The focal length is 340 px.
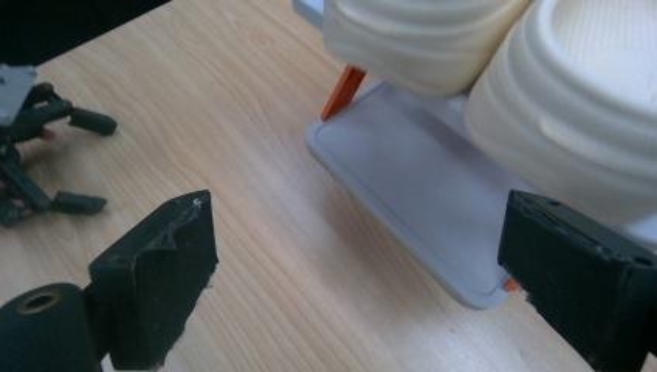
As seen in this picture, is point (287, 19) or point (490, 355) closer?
point (490, 355)

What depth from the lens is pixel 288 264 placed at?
0.996 feet

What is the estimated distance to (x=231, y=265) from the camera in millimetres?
305

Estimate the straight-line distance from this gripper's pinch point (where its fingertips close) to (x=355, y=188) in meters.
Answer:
0.217

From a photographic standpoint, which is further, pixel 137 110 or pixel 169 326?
pixel 137 110

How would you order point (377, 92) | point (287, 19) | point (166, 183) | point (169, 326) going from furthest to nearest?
point (287, 19)
point (377, 92)
point (166, 183)
point (169, 326)

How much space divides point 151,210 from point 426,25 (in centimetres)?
30.9

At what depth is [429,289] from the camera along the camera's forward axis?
289 mm

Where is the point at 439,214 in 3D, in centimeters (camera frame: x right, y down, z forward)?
(10.3, 2.7, 31.2)

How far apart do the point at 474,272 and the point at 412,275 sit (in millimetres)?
52

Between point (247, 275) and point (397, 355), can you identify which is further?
point (247, 275)

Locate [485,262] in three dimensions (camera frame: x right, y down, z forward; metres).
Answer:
(0.136, 0.067, 0.290)

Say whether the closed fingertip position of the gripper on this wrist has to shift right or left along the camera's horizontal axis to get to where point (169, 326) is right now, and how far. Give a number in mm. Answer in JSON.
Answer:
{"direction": "left", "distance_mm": 42}

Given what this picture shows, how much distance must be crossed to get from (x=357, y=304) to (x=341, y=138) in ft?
0.540

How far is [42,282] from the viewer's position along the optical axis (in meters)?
0.303

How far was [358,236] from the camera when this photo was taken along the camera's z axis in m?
0.313

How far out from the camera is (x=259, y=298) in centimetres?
29.1

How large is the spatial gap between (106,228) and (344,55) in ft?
0.986

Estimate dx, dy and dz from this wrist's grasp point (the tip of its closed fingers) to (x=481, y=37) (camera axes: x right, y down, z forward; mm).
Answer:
(52, -65, 21)

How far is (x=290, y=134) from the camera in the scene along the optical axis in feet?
1.205

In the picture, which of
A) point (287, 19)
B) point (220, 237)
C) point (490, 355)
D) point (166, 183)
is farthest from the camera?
point (287, 19)

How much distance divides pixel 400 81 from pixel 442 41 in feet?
0.079

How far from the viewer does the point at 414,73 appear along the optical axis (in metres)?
0.142

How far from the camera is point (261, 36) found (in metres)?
0.438

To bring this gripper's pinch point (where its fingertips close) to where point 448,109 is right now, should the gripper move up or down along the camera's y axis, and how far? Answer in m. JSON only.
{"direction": "up", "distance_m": 0.043}

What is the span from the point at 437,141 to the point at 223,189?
8.82 inches

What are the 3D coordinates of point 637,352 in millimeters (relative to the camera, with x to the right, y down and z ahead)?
(58, 31, 63)
